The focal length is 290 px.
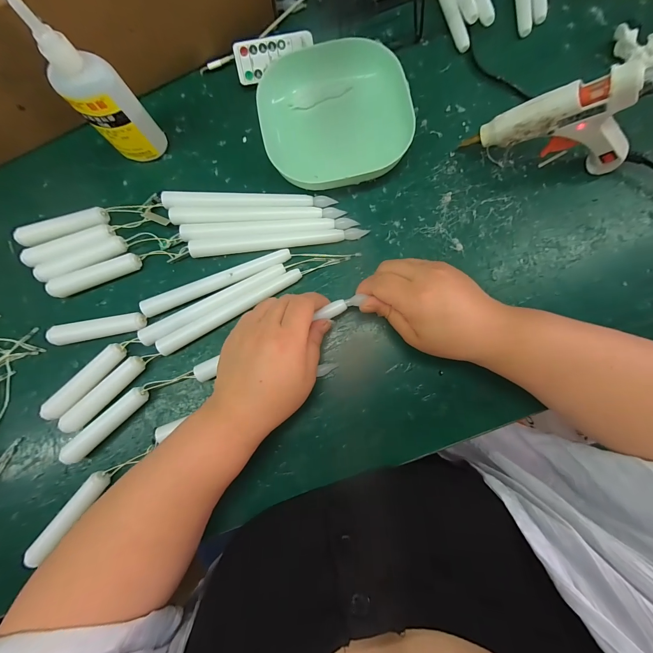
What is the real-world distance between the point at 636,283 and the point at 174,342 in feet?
1.449

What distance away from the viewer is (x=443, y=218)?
0.293 metres

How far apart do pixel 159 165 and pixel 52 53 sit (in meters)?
0.107

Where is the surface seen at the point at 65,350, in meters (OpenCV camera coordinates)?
(-0.262, 0.024, 0.296)

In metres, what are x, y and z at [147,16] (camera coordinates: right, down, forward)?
(-0.172, -0.297, 0.281)

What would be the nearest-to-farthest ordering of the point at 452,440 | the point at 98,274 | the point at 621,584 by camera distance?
the point at 621,584 < the point at 452,440 < the point at 98,274

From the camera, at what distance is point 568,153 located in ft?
0.969

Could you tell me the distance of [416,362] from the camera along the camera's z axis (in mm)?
279

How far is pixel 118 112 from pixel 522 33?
0.414 meters

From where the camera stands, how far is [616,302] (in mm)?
275

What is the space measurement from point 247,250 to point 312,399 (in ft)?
0.532

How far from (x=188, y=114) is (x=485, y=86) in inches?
12.70

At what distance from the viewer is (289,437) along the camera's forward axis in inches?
10.96

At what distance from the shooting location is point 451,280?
233 millimetres

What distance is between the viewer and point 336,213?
296 mm

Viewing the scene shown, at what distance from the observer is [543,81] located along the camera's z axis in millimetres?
301

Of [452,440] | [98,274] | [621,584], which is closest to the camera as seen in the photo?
[621,584]

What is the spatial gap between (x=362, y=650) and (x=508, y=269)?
309mm

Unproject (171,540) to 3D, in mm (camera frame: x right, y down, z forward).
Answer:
(-119, 165, 226)

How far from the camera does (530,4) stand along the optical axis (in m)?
0.310

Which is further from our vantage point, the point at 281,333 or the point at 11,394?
the point at 11,394

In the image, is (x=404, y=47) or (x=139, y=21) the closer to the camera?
(x=139, y=21)

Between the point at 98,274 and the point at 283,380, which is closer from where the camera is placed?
the point at 283,380
